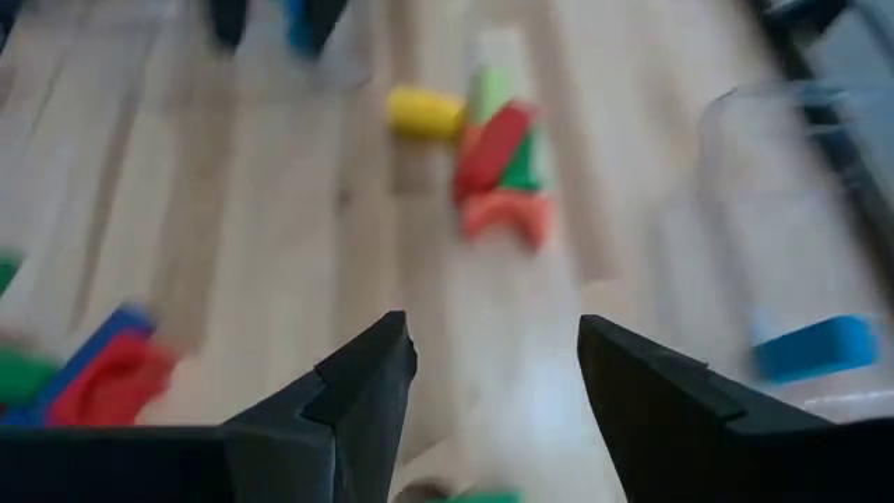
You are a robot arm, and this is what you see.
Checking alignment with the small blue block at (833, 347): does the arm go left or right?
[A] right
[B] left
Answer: A
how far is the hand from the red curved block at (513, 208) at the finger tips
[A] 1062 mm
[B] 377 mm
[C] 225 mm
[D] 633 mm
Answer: C
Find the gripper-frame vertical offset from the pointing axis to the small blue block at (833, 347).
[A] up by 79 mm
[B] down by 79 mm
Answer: B
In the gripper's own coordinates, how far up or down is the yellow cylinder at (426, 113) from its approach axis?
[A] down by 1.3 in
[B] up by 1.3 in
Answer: B
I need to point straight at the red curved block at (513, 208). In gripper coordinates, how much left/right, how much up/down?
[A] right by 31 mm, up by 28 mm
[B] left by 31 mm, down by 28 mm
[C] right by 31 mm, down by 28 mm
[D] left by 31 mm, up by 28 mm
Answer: C
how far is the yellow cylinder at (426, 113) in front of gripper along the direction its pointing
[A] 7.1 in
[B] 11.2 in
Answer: B
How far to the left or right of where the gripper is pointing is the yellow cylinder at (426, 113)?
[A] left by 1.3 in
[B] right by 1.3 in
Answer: A
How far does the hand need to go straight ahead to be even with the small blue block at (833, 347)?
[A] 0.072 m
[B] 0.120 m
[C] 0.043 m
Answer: B
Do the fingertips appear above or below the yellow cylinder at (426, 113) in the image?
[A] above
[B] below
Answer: B
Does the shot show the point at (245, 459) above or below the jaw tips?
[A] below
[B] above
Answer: A
